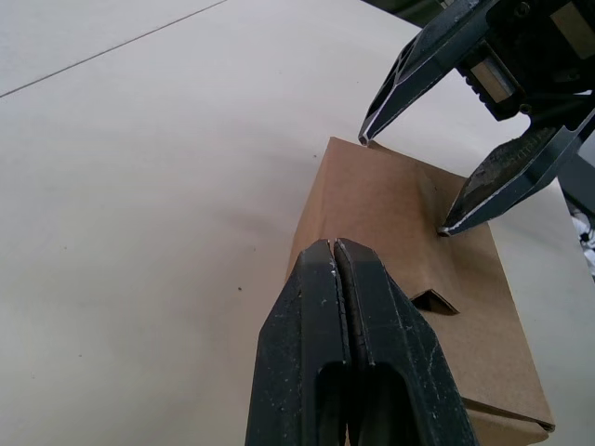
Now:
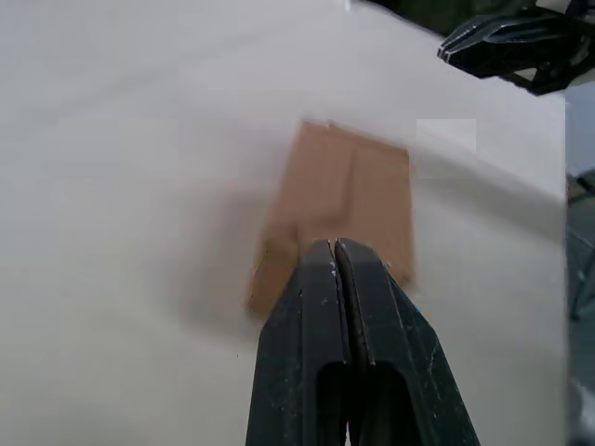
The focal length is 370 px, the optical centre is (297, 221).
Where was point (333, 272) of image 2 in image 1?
on the gripper
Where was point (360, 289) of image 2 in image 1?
on the gripper
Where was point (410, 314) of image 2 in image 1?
on the gripper
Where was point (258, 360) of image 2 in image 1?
on the gripper
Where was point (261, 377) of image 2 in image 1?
on the gripper
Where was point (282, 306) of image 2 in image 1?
on the gripper
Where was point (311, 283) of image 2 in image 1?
on the gripper
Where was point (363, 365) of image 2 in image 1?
on the gripper
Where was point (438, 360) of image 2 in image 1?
on the gripper
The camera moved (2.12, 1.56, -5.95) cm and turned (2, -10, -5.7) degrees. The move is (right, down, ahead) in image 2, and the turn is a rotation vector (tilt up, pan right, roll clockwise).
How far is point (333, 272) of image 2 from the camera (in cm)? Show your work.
In image 1: it moves with the camera, so can't triangulate
Estimated depth ≈ 7.4 cm
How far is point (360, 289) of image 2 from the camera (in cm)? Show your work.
In image 1: it moves with the camera, so can't triangulate
Estimated depth ≈ 6.8 cm
